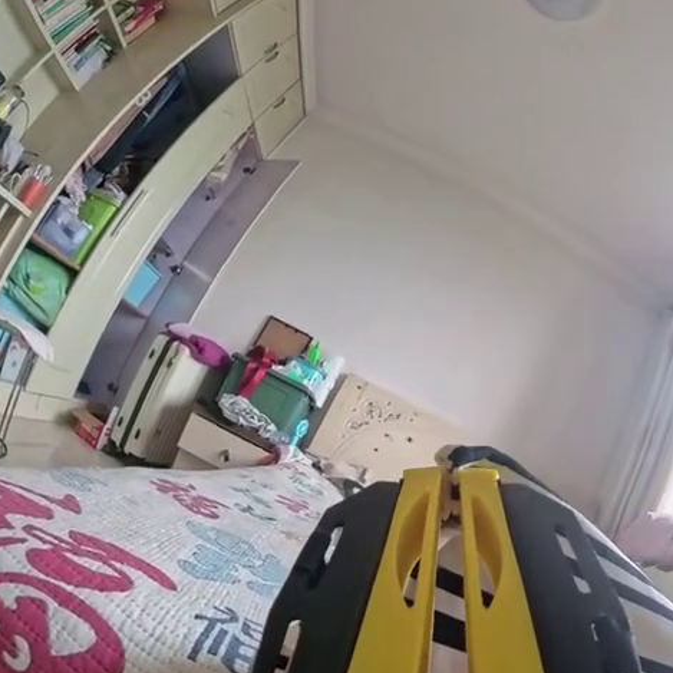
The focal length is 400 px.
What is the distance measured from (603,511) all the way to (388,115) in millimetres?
4353

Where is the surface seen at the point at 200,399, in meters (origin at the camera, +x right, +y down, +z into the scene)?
(-0.981, 0.398, 2.864)

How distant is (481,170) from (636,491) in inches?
133.20

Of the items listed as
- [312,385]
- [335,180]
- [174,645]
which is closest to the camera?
[174,645]

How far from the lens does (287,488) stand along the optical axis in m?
1.524

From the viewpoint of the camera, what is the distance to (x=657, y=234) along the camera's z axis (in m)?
3.078

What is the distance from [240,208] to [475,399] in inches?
109.25

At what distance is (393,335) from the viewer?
3545 mm

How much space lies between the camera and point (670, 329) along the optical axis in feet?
10.112

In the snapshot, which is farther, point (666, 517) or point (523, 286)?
point (523, 286)

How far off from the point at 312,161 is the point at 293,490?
3.506 metres

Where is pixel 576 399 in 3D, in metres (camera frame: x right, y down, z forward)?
(2.212, 0.497, 3.284)

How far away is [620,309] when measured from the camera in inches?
139.66

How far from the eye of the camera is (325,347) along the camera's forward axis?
3531 mm

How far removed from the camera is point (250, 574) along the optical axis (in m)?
0.554

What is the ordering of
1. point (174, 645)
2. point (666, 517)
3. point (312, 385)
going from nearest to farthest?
1. point (174, 645)
2. point (666, 517)
3. point (312, 385)

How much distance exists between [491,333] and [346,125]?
2728mm

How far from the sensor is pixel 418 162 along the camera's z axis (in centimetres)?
411.5

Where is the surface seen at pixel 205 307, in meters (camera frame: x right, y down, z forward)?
(-1.158, -0.290, 3.653)

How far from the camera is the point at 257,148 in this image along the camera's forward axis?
390.6cm

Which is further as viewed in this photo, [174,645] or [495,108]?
[495,108]

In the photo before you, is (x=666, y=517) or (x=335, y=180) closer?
(x=666, y=517)

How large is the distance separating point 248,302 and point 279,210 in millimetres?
953
